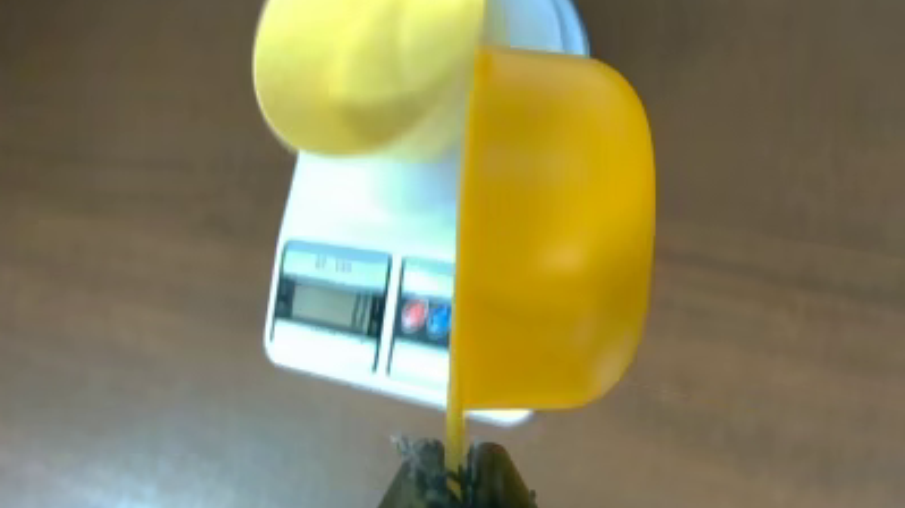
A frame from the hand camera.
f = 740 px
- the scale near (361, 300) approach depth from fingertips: 0.237 m
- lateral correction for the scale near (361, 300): left
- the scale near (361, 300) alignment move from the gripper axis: left: 0.054 m, then down: 0.120 m
